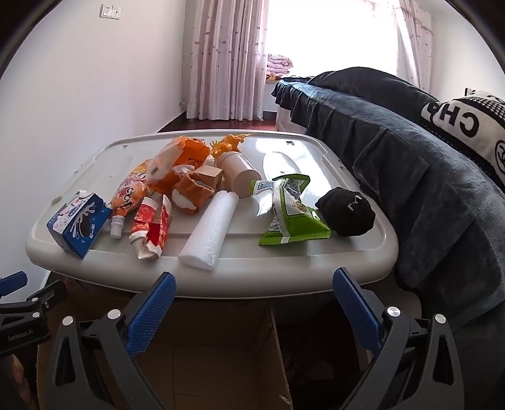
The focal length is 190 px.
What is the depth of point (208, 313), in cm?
22.4
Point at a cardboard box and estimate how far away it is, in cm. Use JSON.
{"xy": [213, 355], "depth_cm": 37.0}
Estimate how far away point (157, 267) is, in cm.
17.2
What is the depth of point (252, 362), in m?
0.365
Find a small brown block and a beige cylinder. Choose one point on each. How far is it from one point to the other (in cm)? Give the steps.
Small brown block: at (211, 175), depth ~ 25.9 cm
Beige cylinder: at (239, 171), depth ~ 25.7 cm
Gap in the image plane ~ 3.9 cm
Depth gap = 25.9 - 25.7 = 0.2 cm
Total distance = sqrt(gap in the image plane**2 + depth gap**2) = sqrt(3.9**2 + 0.2**2) = 3.9 cm
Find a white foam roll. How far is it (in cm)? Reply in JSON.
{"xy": [200, 251], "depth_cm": 17.2}
